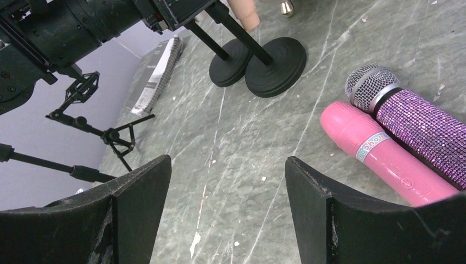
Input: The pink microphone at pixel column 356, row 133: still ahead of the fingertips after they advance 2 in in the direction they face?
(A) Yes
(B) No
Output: A
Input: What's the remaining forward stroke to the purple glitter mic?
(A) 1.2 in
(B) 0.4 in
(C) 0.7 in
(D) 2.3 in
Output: D
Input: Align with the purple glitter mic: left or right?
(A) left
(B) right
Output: B
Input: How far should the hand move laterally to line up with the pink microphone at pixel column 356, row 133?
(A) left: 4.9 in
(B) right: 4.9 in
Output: B
